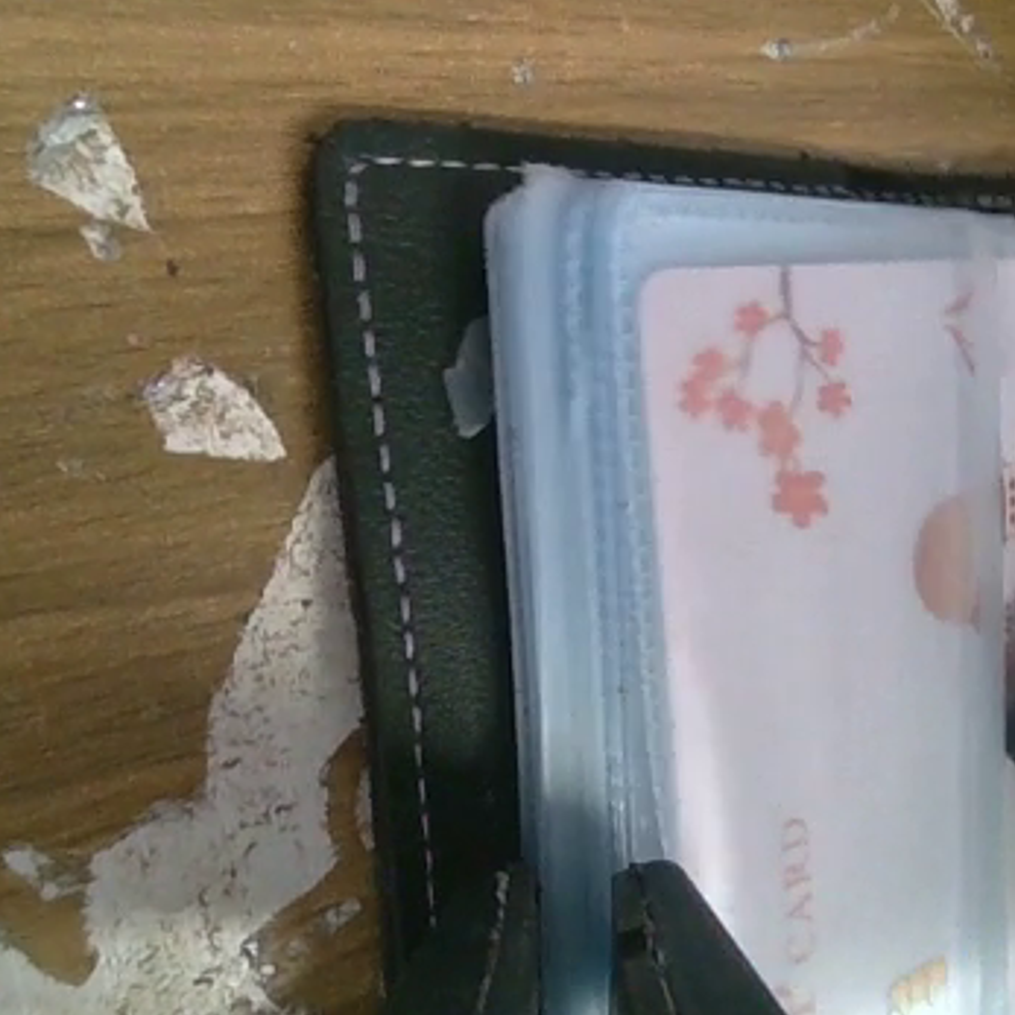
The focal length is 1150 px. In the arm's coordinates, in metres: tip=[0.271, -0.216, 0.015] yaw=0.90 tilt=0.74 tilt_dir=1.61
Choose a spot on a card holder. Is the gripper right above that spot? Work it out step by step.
Card holder: pixel (405, 194)
Where the gripper would land: (575, 941)
Offset right in the picture ≈ -0.013 m
Offset up in the picture ≈ 0.061 m
Picture right, in the arm's axes = (cos(yaw), sin(yaw)) = (cos(0.90), sin(0.90)) = (0.622, 0.783)
Picture up, in the arm's axes = (-sin(yaw), cos(yaw)) = (-0.783, 0.622)
Move = offset right × picture right + offset up × picture up = -0.013 × (0.622, 0.783) + 0.061 × (-0.783, 0.622) = (-0.056, 0.028) m
Goal = tip + move = (0.271, -0.216) + (-0.056, 0.028) = (0.215, -0.188) m
Length of the move = √((-0.056)² + 0.028²) = 0.063 m
Lined up (within 0.02 m)? 0.063 ≥ 0.02, so no
